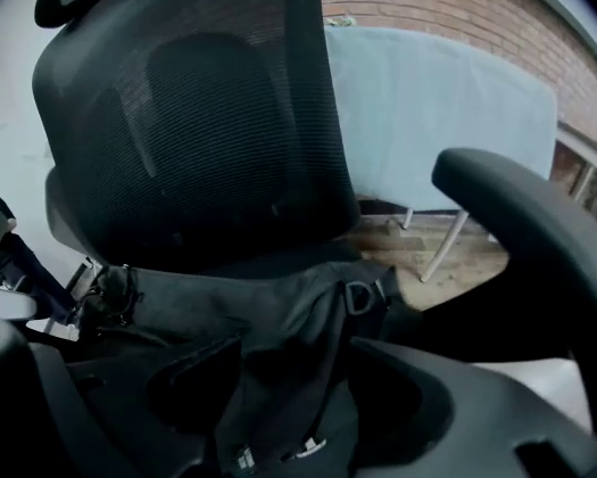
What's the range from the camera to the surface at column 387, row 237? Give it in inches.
approximately 33.7 inches
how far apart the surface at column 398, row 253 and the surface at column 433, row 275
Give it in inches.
approximately 7.6 inches
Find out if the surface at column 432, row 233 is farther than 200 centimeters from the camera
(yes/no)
no
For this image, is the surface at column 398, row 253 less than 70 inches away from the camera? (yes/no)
yes
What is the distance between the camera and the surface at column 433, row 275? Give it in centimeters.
approximately 64.4 centimeters
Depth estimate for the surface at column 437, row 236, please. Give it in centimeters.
approximately 81.0 centimeters
